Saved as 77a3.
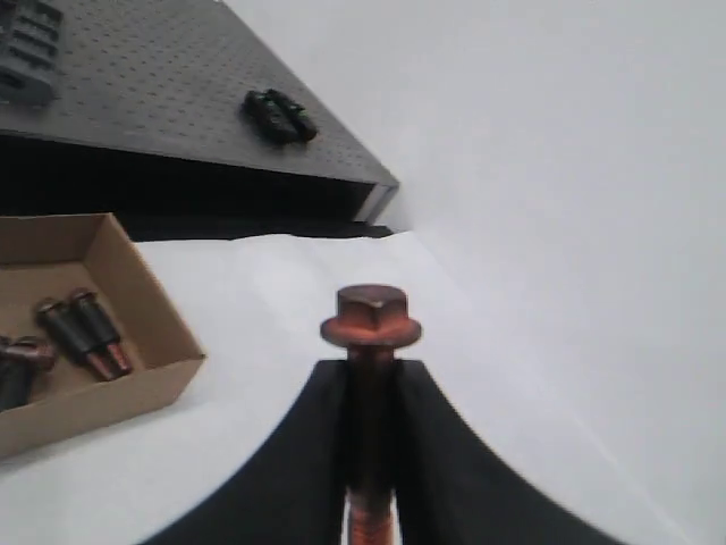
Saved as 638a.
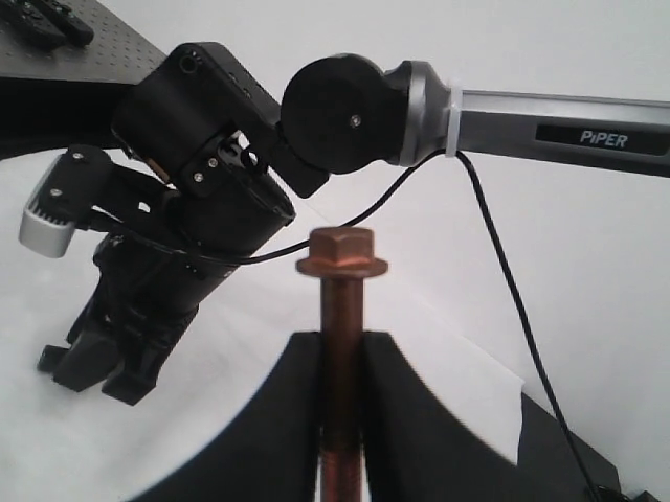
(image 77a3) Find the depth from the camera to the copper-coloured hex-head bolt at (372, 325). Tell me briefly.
Roughly 10.5 centimetres from the viewpoint.
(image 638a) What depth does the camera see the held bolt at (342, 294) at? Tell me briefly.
Its depth is about 10.4 centimetres.
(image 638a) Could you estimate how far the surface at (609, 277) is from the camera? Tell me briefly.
That's 66.8 centimetres.
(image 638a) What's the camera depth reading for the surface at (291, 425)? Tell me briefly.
Estimated at 7.8 centimetres.
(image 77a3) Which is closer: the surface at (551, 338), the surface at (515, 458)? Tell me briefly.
The surface at (515, 458) is nearer.
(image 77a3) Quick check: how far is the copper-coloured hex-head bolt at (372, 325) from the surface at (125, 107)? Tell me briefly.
Estimated: 53.9 centimetres.
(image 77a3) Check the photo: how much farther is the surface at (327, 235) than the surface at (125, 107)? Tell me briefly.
I'd say 19.3 centimetres.
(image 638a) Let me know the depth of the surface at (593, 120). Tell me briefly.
About 25.6 centimetres.
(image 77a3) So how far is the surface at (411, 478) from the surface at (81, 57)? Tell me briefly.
Best guess: 63.4 centimetres.
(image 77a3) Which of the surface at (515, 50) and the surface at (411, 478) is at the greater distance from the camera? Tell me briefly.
That's the surface at (515, 50).
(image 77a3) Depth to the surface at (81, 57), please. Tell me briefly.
The surface at (81, 57) sits about 59.2 centimetres away.
